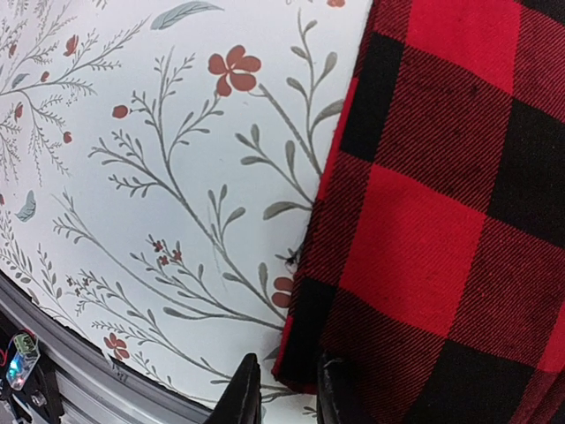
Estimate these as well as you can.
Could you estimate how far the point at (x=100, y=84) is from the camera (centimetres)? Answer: 10.6 centimetres.
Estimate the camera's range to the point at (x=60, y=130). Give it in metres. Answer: 0.113 metres.
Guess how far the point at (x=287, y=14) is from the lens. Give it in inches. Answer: 3.4 inches.
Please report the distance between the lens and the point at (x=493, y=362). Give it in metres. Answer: 0.070 metres.
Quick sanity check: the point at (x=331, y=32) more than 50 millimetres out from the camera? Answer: Yep.
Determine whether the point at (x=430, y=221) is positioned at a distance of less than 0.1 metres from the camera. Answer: Yep.
